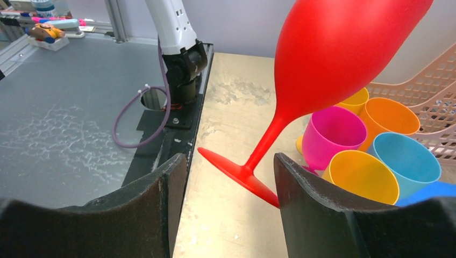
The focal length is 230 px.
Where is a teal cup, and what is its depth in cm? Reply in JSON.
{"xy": [413, 165], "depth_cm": 33.1}
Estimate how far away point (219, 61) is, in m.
0.734
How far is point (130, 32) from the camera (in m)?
0.760
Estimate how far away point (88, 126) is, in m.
0.504
